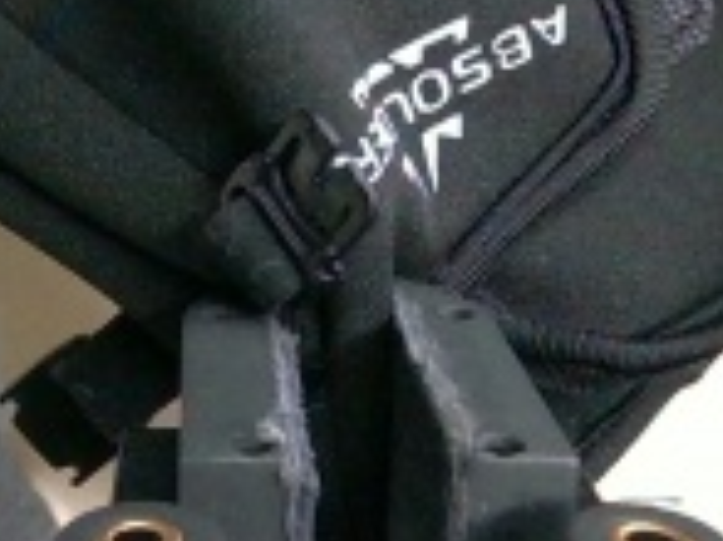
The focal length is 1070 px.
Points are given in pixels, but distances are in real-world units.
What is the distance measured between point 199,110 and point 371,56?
0.76 inches

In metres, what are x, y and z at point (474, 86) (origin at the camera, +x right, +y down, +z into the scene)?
(0.011, -0.019, 0.114)

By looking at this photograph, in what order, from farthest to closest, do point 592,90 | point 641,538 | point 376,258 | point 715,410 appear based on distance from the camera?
point 715,410 > point 592,90 > point 376,258 > point 641,538

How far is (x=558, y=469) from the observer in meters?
0.078

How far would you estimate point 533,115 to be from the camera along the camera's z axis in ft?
0.394

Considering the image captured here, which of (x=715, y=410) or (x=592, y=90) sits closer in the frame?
(x=592, y=90)

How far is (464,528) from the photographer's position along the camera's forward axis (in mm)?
78

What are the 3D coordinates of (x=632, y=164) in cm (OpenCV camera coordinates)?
(3.1, -1.2, 12.9)

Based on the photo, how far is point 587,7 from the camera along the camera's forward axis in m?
0.125

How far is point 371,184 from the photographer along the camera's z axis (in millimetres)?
98

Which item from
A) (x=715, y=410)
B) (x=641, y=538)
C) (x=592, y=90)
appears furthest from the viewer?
(x=715, y=410)

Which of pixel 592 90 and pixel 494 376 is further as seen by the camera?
pixel 592 90

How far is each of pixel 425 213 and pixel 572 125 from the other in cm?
2.6

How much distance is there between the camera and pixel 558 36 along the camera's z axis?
0.122 meters

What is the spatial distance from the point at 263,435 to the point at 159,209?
26 millimetres

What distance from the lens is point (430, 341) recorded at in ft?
0.307

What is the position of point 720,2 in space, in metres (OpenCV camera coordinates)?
(0.044, -0.033, 0.138)

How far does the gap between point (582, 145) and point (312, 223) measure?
4.2cm

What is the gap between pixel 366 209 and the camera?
0.096m

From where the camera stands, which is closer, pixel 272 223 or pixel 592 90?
pixel 272 223

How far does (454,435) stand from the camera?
0.080m

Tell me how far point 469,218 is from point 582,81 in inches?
0.90

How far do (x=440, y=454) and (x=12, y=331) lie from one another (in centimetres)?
15.7
